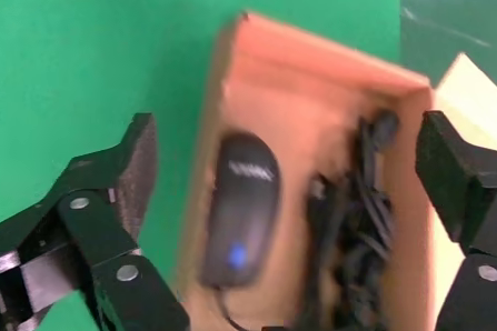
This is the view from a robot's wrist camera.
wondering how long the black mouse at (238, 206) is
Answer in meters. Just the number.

0.102

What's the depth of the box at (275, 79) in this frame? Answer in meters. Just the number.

0.386

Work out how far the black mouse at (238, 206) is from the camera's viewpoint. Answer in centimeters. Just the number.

31.5

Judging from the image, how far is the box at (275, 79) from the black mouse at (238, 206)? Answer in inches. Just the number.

4.5

